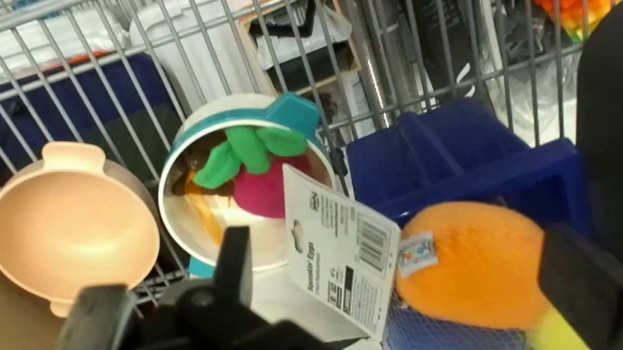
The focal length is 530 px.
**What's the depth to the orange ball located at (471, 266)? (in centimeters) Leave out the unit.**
25.2

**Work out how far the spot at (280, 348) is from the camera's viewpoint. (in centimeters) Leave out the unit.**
9.0

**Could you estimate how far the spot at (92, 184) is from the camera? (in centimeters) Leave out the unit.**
38.9

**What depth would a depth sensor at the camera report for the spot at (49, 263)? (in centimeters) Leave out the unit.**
41.6

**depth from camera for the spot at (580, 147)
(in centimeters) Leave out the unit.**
42.4

